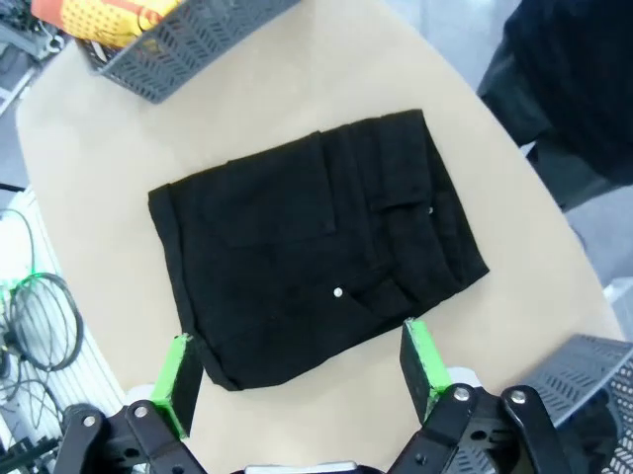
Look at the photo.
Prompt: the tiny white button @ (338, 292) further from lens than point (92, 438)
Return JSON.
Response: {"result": true}

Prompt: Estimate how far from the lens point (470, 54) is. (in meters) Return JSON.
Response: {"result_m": 1.209}

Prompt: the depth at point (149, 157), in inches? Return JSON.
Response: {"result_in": 16.9}

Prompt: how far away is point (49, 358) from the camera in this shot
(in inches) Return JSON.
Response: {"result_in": 24.1}

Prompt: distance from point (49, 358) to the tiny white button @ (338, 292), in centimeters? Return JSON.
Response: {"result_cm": 69.2}

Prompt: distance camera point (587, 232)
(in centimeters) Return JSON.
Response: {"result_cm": 112.6}

